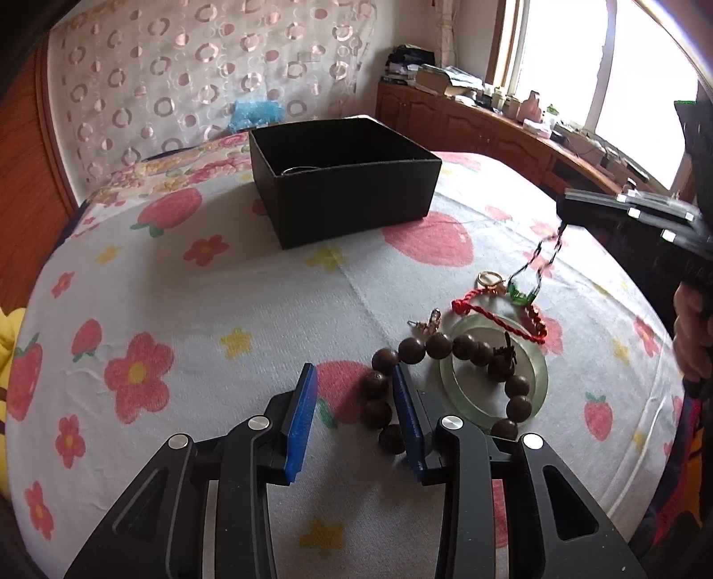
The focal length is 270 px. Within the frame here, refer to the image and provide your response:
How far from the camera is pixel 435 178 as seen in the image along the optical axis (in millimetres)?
193

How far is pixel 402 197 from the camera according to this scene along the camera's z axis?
195 mm

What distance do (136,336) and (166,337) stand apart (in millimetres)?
26

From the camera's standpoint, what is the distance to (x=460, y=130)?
1.290 m

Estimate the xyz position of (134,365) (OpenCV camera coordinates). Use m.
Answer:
(-0.130, 0.037, 0.119)

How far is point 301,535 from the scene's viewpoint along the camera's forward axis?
0.082 meters

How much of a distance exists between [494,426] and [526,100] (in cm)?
176.1

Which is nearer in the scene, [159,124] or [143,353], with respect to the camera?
[143,353]

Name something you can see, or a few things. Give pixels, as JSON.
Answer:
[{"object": "red cord", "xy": [495, 311]}, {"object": "thin chain necklace", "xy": [541, 258]}]

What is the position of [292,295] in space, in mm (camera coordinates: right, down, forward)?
(-38, -4, 161)

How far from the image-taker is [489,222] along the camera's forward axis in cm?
23.9

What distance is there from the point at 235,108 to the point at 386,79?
1.183 meters

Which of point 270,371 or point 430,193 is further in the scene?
point 430,193

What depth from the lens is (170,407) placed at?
0.109 metres

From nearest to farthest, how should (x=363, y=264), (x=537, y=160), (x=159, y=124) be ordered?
1. (x=363, y=264)
2. (x=537, y=160)
3. (x=159, y=124)

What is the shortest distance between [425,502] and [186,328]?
0.156m

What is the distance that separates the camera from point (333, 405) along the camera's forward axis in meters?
0.122

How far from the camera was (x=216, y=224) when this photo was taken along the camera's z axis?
20.2 centimetres
